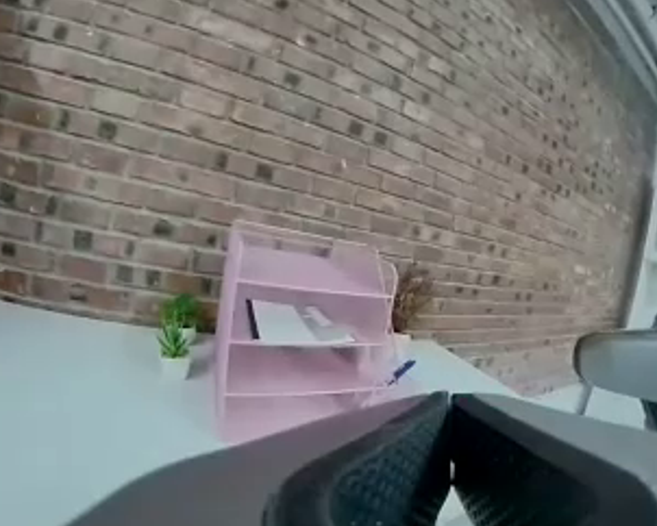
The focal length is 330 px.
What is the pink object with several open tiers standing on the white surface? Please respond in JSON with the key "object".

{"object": "desk organizer"}

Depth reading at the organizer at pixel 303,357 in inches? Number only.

23.0

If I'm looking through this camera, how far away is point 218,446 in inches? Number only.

17.8

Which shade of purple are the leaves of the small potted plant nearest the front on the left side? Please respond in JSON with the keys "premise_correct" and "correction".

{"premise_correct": false, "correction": "The leaves of that plant are green, not purple."}

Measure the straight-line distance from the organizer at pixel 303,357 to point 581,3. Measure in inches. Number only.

78.8

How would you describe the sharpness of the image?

Somewhat soft and blurry.

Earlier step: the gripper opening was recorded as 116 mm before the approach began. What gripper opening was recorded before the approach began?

The recorded gripper opening was 116 mm.

